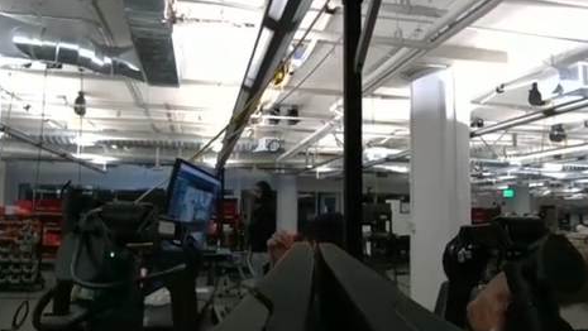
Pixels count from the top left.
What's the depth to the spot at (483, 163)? approximately 534cm
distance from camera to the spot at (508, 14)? approximately 338cm
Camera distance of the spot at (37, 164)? approximately 506cm
